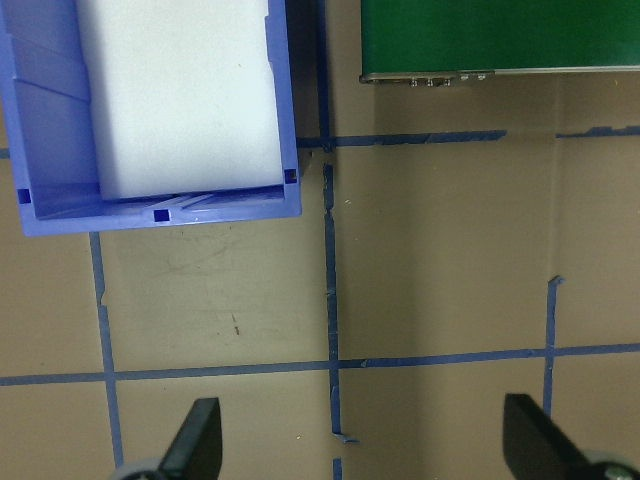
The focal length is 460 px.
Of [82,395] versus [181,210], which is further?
[82,395]

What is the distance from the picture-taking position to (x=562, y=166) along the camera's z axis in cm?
47.5

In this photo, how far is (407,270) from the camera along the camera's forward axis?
0.490m

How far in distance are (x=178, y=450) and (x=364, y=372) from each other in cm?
41.7

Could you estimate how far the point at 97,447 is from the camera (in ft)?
1.700

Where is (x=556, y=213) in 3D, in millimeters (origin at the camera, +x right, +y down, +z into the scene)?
(243, -28, 483)

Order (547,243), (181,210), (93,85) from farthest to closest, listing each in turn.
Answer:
(547,243)
(93,85)
(181,210)

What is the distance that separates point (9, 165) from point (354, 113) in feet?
1.134

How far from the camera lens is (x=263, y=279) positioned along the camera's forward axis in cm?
48.7

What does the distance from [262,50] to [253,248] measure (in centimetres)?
19.2

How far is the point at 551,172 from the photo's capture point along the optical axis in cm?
47.5

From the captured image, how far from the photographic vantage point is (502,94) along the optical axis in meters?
0.459

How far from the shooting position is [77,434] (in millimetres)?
514

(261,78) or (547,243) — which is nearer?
(261,78)

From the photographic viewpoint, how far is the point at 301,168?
466 mm

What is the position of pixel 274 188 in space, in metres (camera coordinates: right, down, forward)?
(-0.048, -0.050, 0.448)

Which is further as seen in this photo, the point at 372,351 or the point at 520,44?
the point at 372,351

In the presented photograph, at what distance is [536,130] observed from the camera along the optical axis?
46.7 centimetres

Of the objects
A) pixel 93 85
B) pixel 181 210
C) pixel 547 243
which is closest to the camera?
pixel 181 210

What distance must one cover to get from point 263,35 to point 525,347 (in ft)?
1.387

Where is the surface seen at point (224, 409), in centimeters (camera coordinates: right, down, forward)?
(-11.1, 18.8, 51.4)

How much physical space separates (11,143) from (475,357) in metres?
0.477

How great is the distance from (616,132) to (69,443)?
0.675 metres
